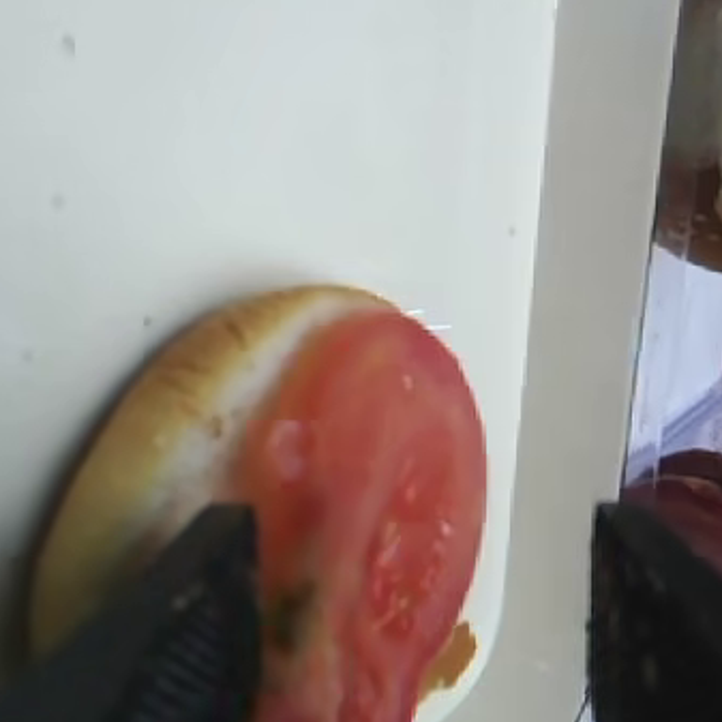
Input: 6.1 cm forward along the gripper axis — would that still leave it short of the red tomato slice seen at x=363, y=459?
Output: no
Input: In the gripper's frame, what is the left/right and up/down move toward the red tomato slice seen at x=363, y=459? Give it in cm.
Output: left by 0.9 cm, then up by 0.1 cm
